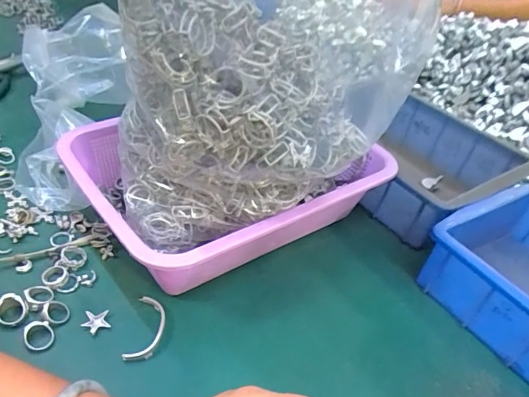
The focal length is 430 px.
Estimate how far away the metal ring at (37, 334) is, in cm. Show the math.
Endpoints: (22, 336), (55, 336)
Actual span ≈ 2.7 cm
Apparent span = 55 - 22 = 33 px
Depth = focal length * actual span / apparent span = 430 * 2.7 / 33 = 35.2 cm
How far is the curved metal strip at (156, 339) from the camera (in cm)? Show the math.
Endpoints: (152, 297), (131, 362)
Actual span ≈ 5.9 cm
Apparent span = sqrt((152 - 131)^2 + (362 - 297)^2) = 68 px
Depth = focal length * actual span / apparent span = 430 * 5.9 / 68 = 37.3 cm
